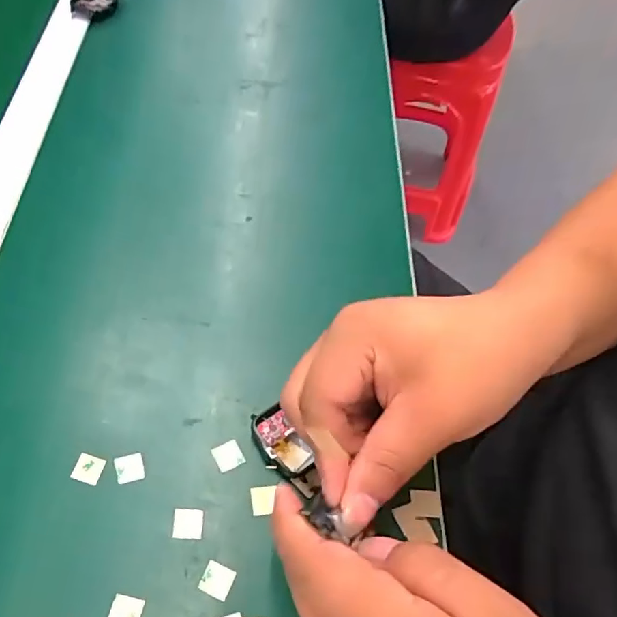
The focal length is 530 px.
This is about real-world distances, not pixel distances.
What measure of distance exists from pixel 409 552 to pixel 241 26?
21.28 inches

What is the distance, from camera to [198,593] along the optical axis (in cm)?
24.9

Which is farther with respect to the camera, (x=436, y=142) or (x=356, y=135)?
(x=436, y=142)

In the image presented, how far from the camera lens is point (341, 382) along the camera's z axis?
9.20 inches

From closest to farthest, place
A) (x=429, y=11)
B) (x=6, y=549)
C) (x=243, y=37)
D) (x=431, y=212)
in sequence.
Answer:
(x=6, y=549) < (x=243, y=37) < (x=429, y=11) < (x=431, y=212)

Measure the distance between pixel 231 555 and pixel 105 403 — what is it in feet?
0.385

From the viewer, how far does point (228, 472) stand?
289mm

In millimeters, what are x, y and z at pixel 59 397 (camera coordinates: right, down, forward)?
(-154, 55, 300)

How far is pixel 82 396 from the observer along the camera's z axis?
0.303 m

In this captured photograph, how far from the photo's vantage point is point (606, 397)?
0.313 metres

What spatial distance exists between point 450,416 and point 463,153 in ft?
3.824

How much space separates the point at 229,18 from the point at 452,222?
3.162ft

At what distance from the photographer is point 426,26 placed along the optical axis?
107.2cm

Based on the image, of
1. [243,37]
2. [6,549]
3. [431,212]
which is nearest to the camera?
[6,549]

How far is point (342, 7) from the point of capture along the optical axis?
0.655 meters

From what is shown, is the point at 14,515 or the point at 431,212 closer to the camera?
the point at 14,515

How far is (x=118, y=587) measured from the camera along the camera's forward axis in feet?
0.798

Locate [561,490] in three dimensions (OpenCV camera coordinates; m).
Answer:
(0.141, 0.107, 0.318)

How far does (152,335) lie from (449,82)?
105.9 cm

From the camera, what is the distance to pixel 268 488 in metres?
0.287

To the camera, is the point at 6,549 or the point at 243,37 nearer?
the point at 6,549

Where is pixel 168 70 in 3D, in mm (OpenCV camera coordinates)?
(-138, -222, 514)

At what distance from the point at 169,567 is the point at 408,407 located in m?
0.147
